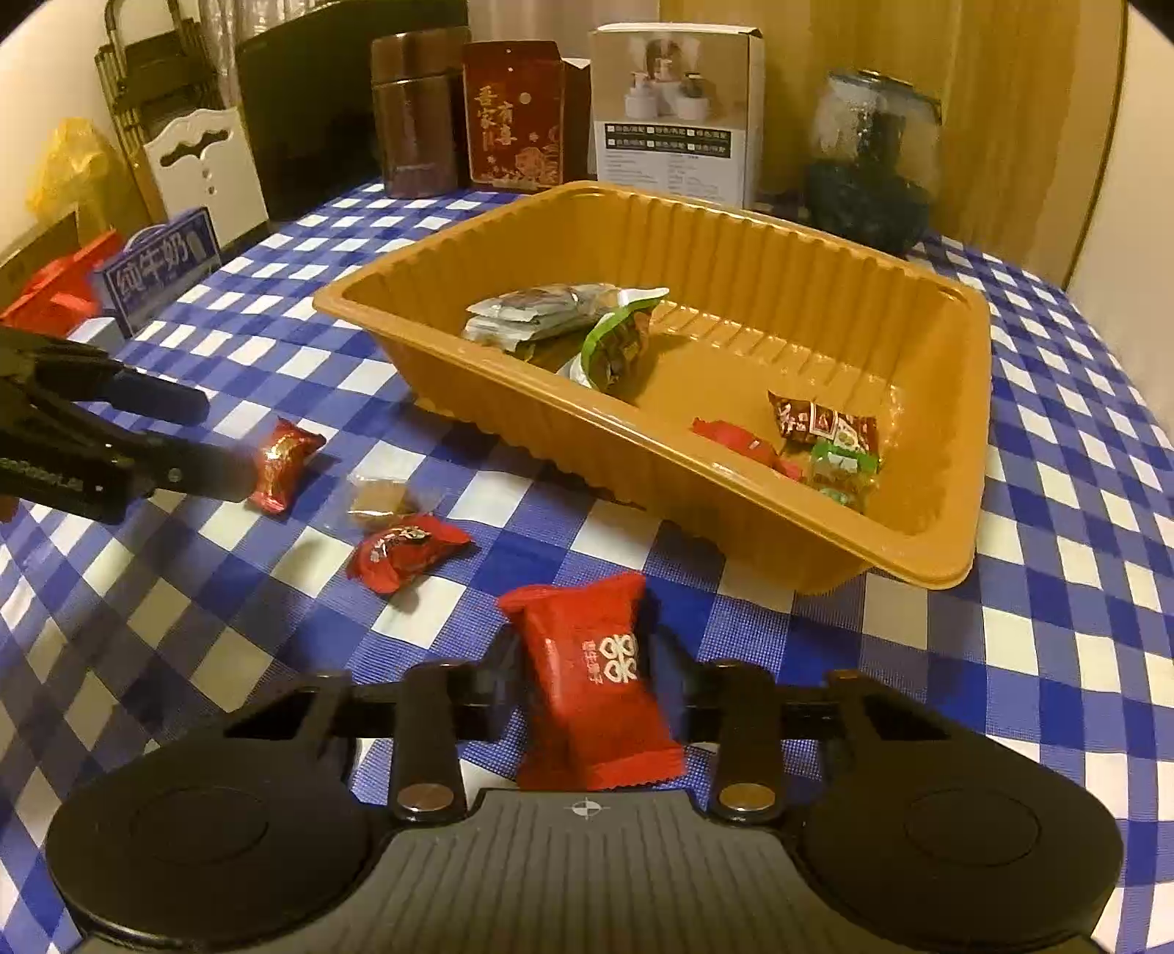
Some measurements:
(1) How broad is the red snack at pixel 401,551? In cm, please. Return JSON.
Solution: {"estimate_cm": 2.0}
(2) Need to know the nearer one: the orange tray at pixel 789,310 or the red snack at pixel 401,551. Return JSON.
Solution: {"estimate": "red snack"}
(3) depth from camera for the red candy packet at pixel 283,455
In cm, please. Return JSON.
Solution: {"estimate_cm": 21.8}
